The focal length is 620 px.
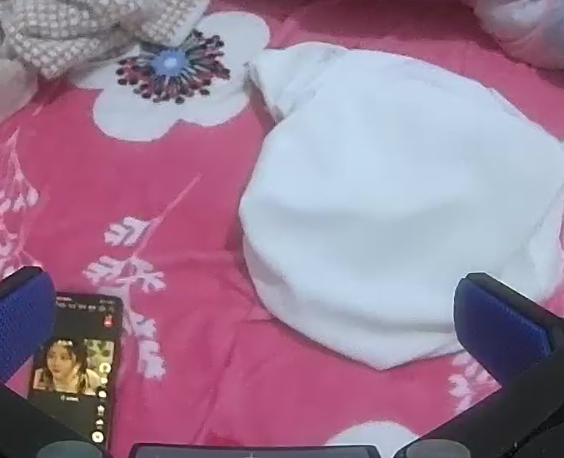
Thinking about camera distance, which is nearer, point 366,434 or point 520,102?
point 366,434

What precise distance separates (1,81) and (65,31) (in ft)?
0.285

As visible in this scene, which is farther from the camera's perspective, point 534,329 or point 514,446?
point 534,329

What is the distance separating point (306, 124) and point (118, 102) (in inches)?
8.85

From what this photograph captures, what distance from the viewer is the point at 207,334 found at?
0.514m

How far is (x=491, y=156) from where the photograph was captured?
54.4cm

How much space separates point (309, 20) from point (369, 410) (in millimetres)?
459

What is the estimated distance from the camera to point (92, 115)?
62.8cm

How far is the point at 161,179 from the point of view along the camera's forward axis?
0.595 metres

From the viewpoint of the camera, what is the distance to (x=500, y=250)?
20.45 inches

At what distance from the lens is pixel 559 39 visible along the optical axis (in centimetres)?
63.6

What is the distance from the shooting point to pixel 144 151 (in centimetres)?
61.2

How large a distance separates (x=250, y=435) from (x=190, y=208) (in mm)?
221

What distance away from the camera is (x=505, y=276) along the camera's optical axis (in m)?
0.516

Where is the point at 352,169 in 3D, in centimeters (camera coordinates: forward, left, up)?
(53.3, -6.1, 5.1)

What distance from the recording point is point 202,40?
69.0cm

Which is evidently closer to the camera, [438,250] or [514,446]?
[514,446]

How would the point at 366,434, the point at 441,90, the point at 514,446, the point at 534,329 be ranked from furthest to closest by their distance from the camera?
the point at 441,90
the point at 366,434
the point at 534,329
the point at 514,446

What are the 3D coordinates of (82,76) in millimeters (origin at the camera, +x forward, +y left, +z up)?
(656, 225, 169)

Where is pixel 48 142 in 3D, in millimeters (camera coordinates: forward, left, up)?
(607, 243, 86)

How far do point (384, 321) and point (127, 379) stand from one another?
0.703 feet

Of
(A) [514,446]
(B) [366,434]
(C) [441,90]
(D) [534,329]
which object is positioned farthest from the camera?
(C) [441,90]

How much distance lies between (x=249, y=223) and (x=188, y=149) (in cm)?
14.7
